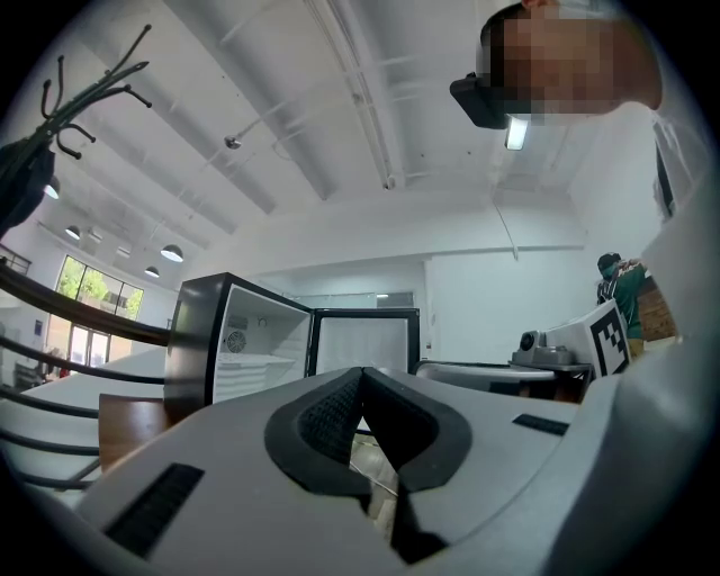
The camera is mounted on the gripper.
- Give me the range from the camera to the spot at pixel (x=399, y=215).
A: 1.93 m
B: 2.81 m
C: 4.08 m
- B
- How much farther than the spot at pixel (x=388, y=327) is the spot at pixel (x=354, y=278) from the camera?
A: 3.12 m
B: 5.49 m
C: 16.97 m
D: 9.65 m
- A
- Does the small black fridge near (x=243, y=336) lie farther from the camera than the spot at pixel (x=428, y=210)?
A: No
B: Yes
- A
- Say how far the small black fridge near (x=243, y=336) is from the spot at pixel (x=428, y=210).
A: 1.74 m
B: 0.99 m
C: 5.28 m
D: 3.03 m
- D
